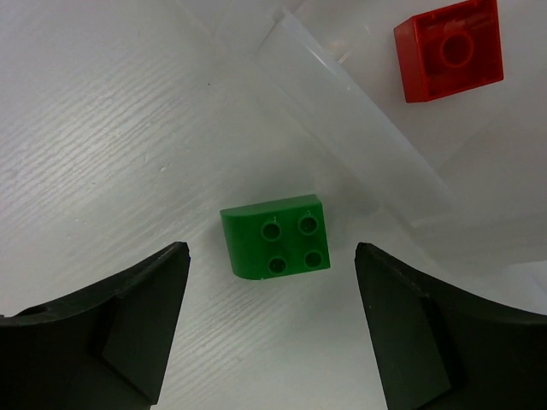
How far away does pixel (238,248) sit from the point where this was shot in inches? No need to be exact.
6
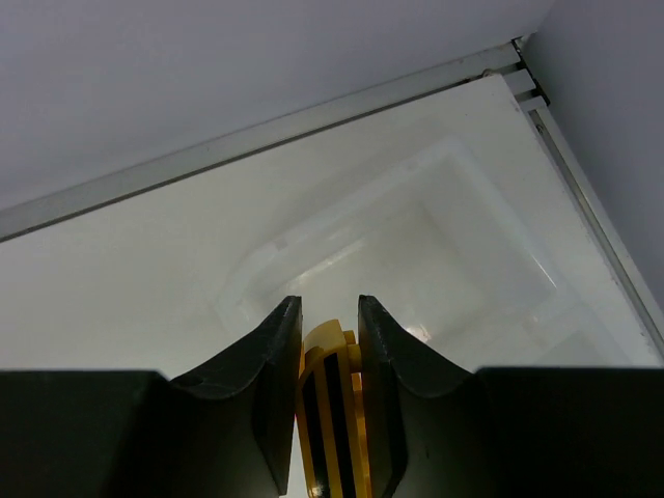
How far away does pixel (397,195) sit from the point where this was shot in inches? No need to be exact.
11
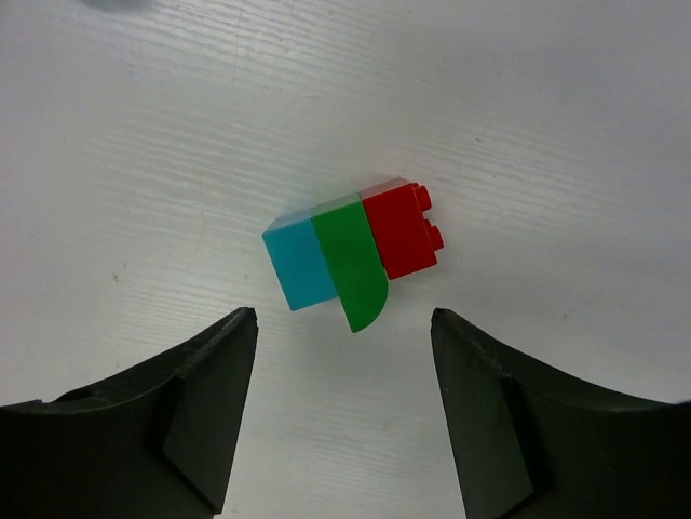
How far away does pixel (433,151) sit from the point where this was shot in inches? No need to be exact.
7
